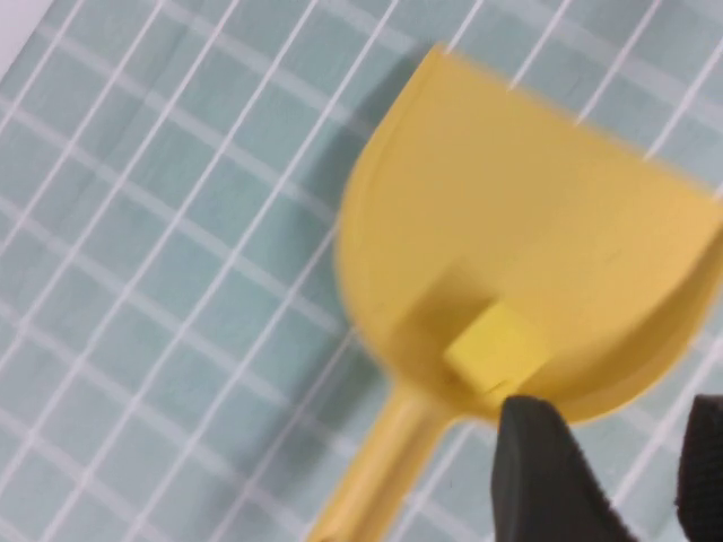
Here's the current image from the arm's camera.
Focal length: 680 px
**Can you measure the point at x=258, y=318 to the point at x=66, y=398?
a. 0.178 m
b. 0.118 m**
b.

**What depth would a depth sensor at the camera report for the point at x=115, y=76?
a. 0.402 m
b. 0.829 m
c. 0.195 m
d. 1.710 m**
a.

**How far away does the point at x=66, y=398 sit from the point where this was shot?
a. 0.184 m
b. 0.389 m
c. 0.087 m**
b.

